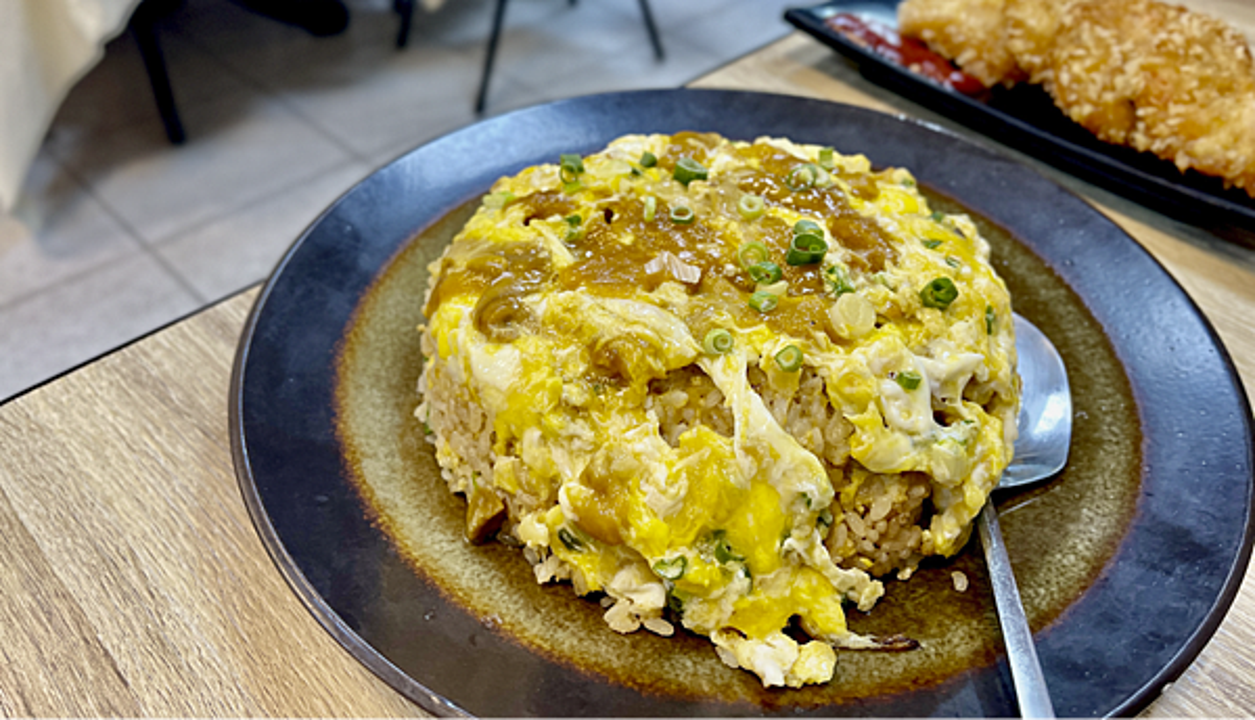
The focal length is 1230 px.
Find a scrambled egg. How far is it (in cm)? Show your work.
Location: (731, 327)
Edge pixels: (425, 352), (1015, 411)
Size in the image = sqrt((1015 - 425)^2 + (411 - 352)^2) = 593 px
Physical size ≈ 15.0 cm
Depth = focal length * physical size / size in the image = 1230 * 15.0 / 593 = 31.1 cm
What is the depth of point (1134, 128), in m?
0.426
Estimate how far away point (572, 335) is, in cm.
31.1
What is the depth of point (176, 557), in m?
0.318
